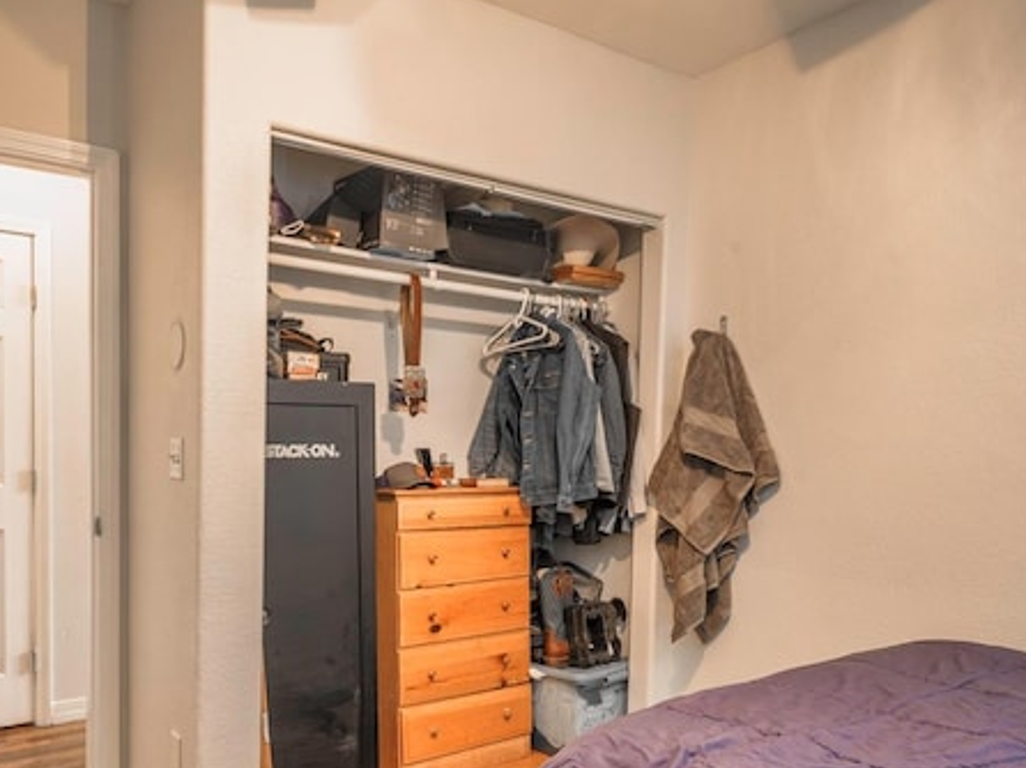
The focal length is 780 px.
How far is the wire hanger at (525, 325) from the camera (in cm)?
312.4
